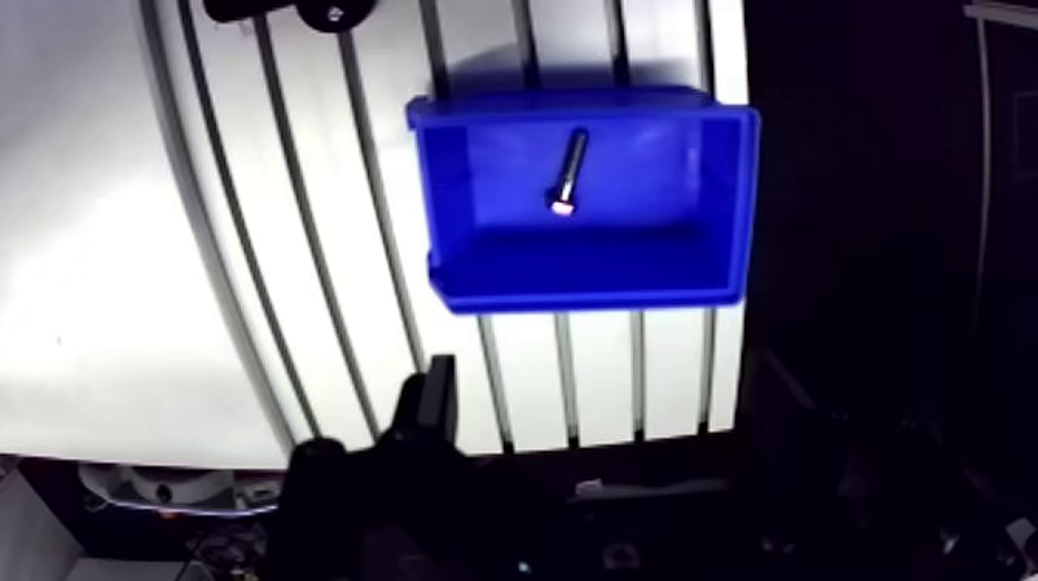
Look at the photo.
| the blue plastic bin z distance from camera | 33cm |
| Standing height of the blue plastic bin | 7cm |
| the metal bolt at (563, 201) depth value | 33cm |
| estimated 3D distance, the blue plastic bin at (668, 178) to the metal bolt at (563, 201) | 7cm |
